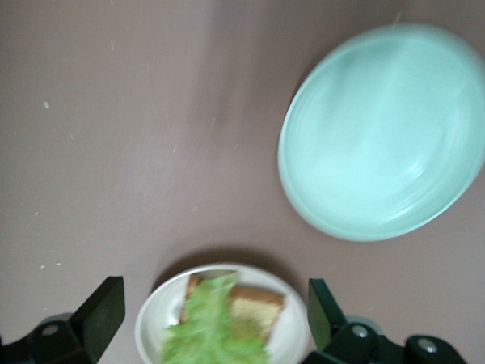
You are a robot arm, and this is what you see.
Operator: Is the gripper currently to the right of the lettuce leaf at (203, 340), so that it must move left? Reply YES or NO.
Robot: YES.
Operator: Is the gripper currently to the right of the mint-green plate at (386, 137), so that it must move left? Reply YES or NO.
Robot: NO.
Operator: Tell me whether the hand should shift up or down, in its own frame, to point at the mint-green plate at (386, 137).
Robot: Up.
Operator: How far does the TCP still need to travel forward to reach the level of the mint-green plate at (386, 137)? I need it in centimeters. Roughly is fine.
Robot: Roughly 15 centimeters.
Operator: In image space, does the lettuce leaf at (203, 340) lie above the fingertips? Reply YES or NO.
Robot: NO.
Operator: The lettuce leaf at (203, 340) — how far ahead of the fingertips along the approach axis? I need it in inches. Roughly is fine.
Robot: Roughly 6 inches.
